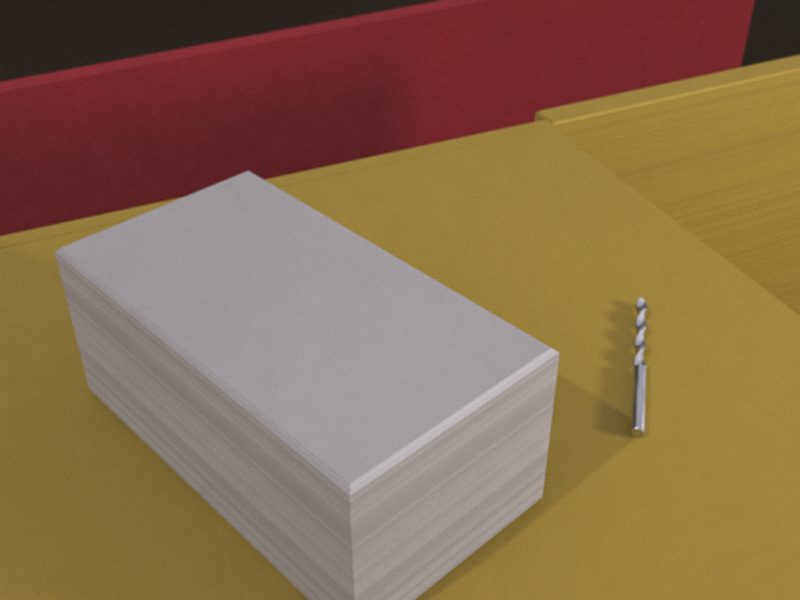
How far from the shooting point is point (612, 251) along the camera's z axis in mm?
331

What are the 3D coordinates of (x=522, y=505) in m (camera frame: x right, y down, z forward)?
(0.029, 0.049, 0.234)

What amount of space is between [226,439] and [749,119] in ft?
1.115

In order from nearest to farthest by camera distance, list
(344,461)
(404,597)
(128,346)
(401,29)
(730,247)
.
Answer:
1. (344,461)
2. (404,597)
3. (128,346)
4. (730,247)
5. (401,29)

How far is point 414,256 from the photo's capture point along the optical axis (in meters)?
0.329

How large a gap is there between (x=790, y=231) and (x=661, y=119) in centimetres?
13.2

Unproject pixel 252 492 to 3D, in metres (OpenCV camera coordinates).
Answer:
(-0.032, 0.042, 0.214)

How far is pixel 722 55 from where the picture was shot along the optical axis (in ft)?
3.640

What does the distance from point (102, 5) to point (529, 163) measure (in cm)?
232.4

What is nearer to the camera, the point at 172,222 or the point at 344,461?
the point at 344,461

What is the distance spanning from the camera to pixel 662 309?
304 millimetres

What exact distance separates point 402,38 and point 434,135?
0.113 m

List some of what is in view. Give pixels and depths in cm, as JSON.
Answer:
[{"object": "block", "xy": [313, 386], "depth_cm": 20.2}]

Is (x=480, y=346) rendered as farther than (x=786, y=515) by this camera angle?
No

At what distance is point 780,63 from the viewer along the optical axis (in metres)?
0.461

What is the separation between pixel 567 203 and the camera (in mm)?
357

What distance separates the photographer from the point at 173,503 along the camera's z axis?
0.240m

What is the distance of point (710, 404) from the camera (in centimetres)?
26.9
